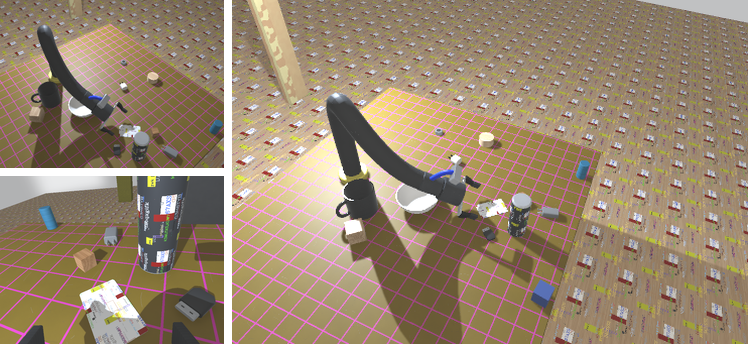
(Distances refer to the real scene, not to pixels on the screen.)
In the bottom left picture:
Operator: Quick check: how far is the point at 195,277 from the point at 149,305? Answer in a sentence.
Robot: The distance separating the point at 195,277 and the point at 149,305 is roughly 8.1 cm.
Operator: What is the direct line distance between the block at pixel 85,259 and the plug at pixel 195,304? Answer in a sentence.
Robot: The straight-line distance between the block at pixel 85,259 and the plug at pixel 195,304 is 15.7 cm.
Operator: Tell me how far into the scene the can at pixel 159,220 sits, measured from the camera. Answer in a sentence.
Robot: In camera coordinates, the can at pixel 159,220 has a depth of 14.8 cm.
Operator: Depth-wise, which is further back, the plug at pixel 195,304 or the point at 173,245? Answer in a sentence.
Robot: Of the plug at pixel 195,304 and the point at 173,245, the one farther from the camera is the point at 173,245.
